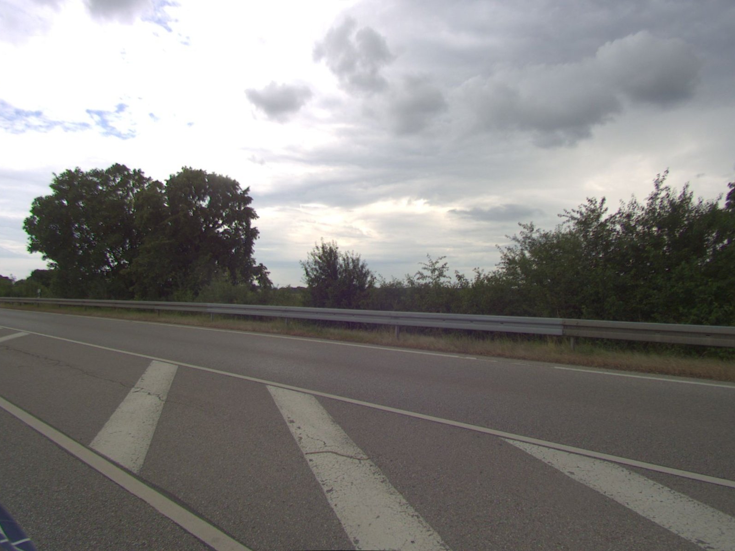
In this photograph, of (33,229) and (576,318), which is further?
(33,229)

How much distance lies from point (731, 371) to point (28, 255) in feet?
126

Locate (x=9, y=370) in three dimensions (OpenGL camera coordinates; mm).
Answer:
(-6277, -1626, -7754)

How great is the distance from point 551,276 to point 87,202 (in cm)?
3066

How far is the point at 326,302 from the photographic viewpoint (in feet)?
48.3

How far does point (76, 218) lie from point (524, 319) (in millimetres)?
29169

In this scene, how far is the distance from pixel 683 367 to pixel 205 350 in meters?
8.75

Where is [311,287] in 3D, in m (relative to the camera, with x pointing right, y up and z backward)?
(-1.88, -0.39, -15.25)

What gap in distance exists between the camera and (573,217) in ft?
37.2

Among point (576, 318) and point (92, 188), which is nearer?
point (576, 318)

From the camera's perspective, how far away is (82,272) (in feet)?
98.3

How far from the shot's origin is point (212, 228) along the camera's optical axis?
28.4 metres

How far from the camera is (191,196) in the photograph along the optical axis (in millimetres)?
29161

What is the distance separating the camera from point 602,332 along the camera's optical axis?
830 centimetres

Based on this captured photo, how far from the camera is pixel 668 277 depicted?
9328mm

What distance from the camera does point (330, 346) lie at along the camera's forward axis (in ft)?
34.8

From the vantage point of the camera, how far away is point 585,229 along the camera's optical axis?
10532mm

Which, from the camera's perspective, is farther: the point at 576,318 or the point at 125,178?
the point at 125,178

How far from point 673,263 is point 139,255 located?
30.2 meters

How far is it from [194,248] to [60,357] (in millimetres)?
20286

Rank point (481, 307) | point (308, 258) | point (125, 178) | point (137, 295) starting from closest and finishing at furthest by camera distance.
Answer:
point (481, 307), point (308, 258), point (137, 295), point (125, 178)

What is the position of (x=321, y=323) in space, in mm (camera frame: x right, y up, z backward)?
(-1501, -1508, -14812)

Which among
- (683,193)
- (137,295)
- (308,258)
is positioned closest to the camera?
(683,193)
